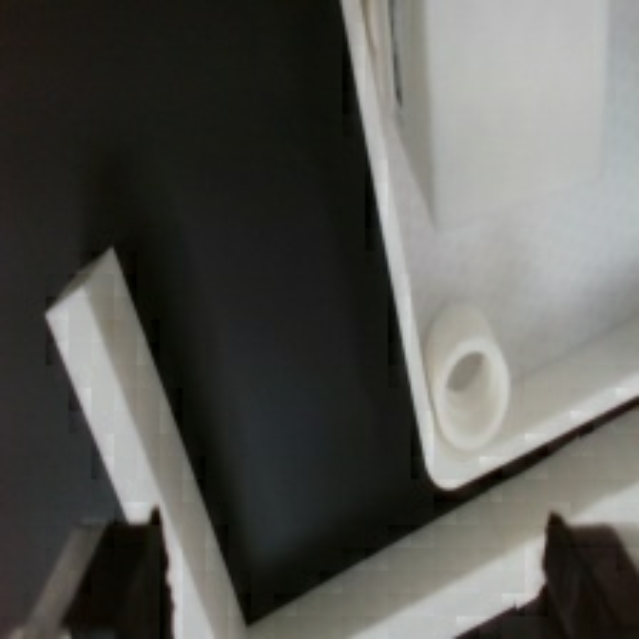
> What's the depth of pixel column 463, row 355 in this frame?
about 7.9 in
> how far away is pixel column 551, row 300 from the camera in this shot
about 8.8 in
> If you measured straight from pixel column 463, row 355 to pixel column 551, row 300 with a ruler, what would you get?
about 2.2 in
